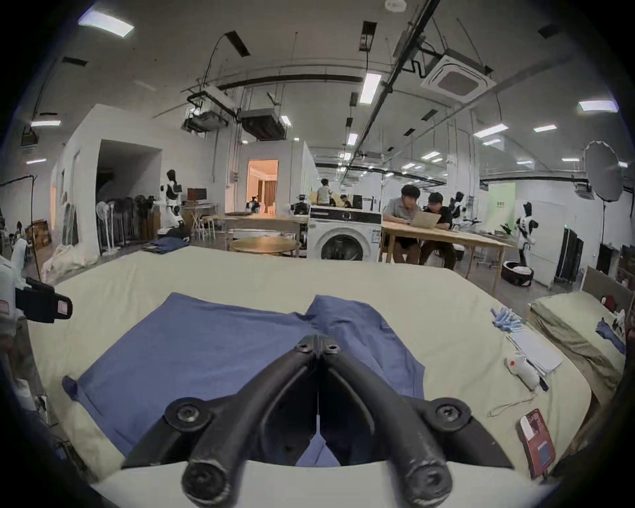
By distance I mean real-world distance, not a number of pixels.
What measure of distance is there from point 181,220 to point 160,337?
3.795 m

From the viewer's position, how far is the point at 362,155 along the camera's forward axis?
734.6 cm

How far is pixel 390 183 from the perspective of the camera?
24.444ft

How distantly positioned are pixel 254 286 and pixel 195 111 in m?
6.035

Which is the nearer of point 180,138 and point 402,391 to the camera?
point 402,391

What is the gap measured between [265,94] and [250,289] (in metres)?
7.567

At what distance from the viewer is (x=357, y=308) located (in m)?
0.444

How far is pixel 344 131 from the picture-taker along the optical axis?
709.4 centimetres

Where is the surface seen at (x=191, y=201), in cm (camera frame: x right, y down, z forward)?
(-348.5, -146.5, 432.7)

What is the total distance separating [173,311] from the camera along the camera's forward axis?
0.394 meters

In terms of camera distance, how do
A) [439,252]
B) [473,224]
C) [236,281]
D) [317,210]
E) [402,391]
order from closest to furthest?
[402,391], [236,281], [317,210], [439,252], [473,224]

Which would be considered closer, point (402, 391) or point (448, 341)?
point (402, 391)

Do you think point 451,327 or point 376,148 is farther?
point 376,148

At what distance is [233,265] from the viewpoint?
2.674ft

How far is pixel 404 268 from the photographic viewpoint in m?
0.953

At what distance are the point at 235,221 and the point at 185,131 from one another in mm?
4997

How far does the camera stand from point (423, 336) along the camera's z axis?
401mm

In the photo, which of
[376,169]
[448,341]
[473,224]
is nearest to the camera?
[448,341]

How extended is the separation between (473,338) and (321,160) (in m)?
8.541

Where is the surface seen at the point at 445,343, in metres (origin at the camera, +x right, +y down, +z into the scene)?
(0.318, 0.223, 0.363)

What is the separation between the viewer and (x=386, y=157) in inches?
292.77

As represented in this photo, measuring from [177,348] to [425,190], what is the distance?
924.1cm

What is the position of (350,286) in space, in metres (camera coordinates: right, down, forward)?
(0.123, 0.122, 0.699)
